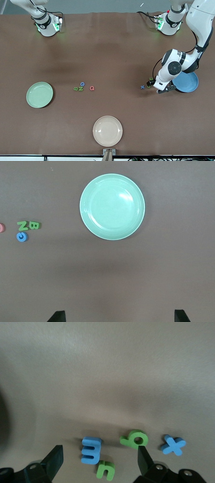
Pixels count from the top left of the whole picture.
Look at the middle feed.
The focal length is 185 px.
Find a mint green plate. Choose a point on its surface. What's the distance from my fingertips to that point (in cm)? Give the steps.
Where the fingertips would meet: at (120, 313), depth ~ 16.4 cm
Mint green plate: at (112, 207), depth ~ 57.8 cm
Ahead = object depth - fingertip depth = 57.8 - 16.4 = 41.4 cm
Right of the fingertips ~ -5.0 cm
Down from the fingertips ~ -18.2 cm
Straight-line distance = sqrt(ahead**2 + right**2 + down**2) = sqrt(41.4**2 + (-5.0)**2 + (-18.2)**2) = 45.5 cm
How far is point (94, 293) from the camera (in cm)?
64.2
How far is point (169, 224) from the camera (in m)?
0.584
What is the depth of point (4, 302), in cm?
66.0
